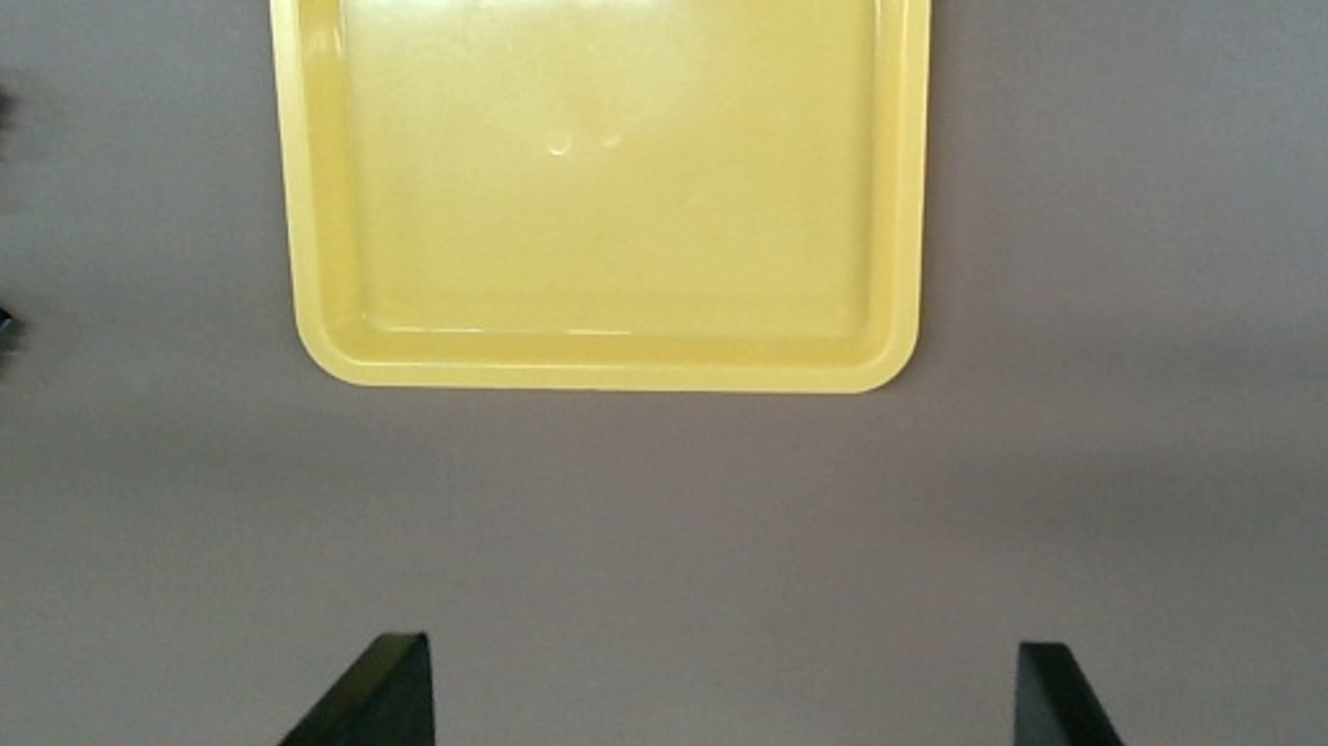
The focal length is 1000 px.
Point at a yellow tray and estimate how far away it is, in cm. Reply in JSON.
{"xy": [600, 114], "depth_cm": 53.9}
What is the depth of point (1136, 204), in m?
0.55
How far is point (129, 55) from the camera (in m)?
0.54
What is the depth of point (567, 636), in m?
0.60
